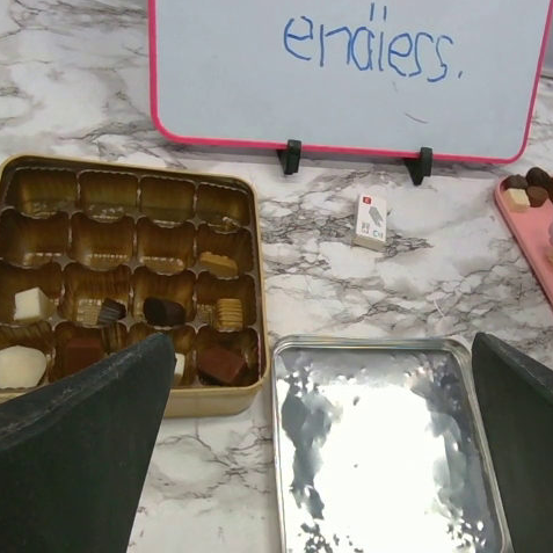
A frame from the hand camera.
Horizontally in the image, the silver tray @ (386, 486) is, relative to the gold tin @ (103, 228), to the right.
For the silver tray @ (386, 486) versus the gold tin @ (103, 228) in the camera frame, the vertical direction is down.
